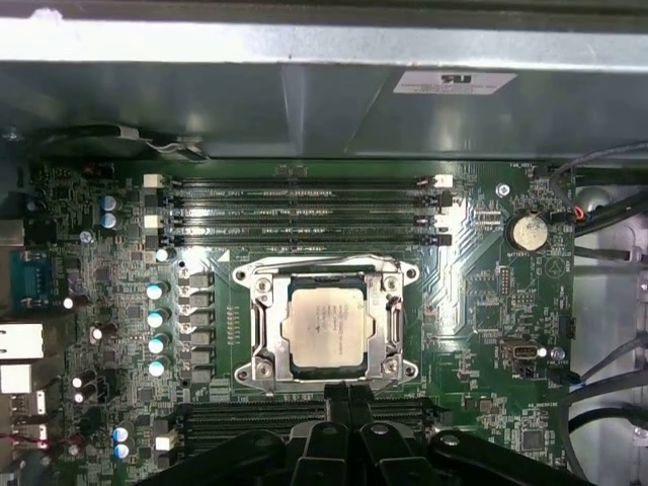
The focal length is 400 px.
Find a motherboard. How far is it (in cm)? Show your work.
Position in the image: (221, 288)
Endpoints: (71, 323), (571, 319)
Size in pixels = √((571 − 71)² + (323 − 319)²) = 500 px
Actual size ≈ 28.3 cm
Distance from the camera = focal length × actual size ÷ size in pixels = 400 × 28.3 ÷ 500 = 22.6 cm
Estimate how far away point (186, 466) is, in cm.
9.4
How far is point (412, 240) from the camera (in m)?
0.224
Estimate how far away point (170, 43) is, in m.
0.069
